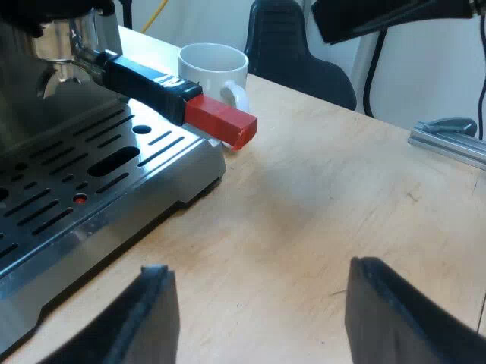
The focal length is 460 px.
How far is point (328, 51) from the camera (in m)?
1.331
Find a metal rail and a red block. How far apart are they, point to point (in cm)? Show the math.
Metal rail: at (448, 144), depth ≈ 59.4 cm
Red block: at (222, 121), depth ≈ 29.2 cm
Difference in the image plane ≈ 27.2 cm
Depth difference = 59.4 − 29.2 = 30.2 cm
Distance = √(difference in the image plane² + depth difference²) = √(27.2² + 30.2²) = 40.6 cm
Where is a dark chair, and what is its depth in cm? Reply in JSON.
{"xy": [292, 45], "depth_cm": 115.3}
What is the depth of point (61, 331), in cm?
33.8
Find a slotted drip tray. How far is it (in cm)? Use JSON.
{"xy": [83, 182], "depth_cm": 38.6}
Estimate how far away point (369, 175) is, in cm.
54.6
